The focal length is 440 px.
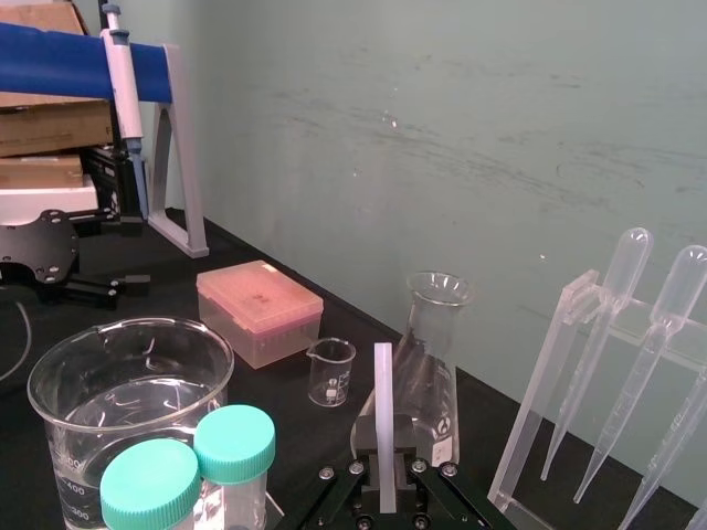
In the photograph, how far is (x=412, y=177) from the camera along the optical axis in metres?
0.782

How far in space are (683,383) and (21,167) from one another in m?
1.844

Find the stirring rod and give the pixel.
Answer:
(383,420)

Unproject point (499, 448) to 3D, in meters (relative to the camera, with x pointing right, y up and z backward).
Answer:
(0.121, -0.151, -0.370)

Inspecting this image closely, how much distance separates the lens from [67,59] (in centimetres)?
48.6

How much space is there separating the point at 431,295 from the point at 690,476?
507mm

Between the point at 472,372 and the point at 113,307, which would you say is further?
the point at 472,372

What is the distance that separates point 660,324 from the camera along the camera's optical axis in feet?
0.646

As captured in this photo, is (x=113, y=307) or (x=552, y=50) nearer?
(x=113, y=307)

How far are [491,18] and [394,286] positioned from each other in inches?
19.08

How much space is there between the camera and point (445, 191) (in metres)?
0.739

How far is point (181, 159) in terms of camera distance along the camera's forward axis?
1.936ft

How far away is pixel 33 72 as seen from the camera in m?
0.467

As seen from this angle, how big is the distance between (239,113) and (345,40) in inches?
16.62

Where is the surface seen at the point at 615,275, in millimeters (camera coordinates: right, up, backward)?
(122, -2, -205)

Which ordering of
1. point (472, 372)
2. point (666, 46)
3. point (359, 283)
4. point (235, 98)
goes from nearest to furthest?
point (666, 46), point (472, 372), point (359, 283), point (235, 98)

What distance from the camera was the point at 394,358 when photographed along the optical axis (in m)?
0.309

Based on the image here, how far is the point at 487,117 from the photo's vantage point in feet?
2.153
